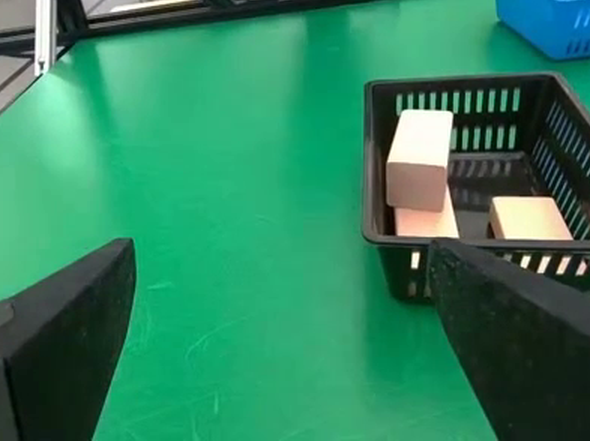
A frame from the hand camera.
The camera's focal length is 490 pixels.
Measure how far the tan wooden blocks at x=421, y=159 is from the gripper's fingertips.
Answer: 151 mm, roughly.
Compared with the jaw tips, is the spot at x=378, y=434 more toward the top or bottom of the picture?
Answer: The spot at x=378, y=434 is nearer the bottom of the picture than the jaw tips.
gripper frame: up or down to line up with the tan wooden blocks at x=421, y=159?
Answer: You'd move down.
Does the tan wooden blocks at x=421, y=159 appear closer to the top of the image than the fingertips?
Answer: Yes.
